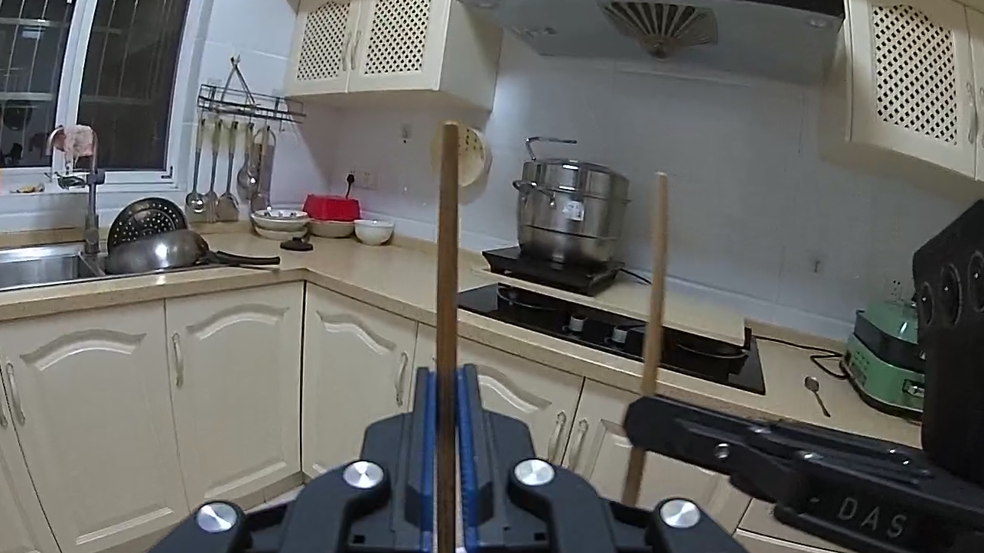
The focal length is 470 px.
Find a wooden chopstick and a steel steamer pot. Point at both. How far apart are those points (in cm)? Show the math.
Wooden chopstick: pixel (447, 360), depth: about 12.4 cm
Steel steamer pot: pixel (571, 205), depth: about 106.3 cm
Offset across the image: about 33.9 cm
Depth offset = 106.3 - 12.4 = 93.9 cm
Total distance = sqrt(offset across the image^2 + depth offset^2) = sqrt(33.9^2 + 93.9^2) = 99.8 cm
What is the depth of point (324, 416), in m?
1.330
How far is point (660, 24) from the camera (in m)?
0.962
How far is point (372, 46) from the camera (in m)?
1.440
